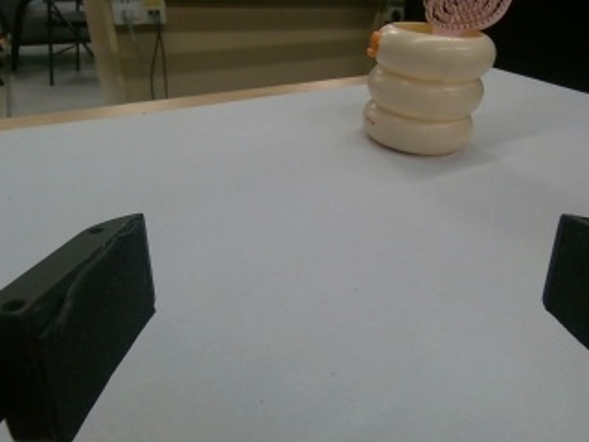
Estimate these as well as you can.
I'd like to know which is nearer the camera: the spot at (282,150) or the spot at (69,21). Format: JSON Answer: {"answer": "spot at (282,150)"}
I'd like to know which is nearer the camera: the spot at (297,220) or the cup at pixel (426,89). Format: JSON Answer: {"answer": "spot at (297,220)"}
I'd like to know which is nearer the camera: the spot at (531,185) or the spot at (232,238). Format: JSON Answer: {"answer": "spot at (232,238)"}
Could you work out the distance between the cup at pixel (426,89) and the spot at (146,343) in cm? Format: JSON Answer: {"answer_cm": 28.0}
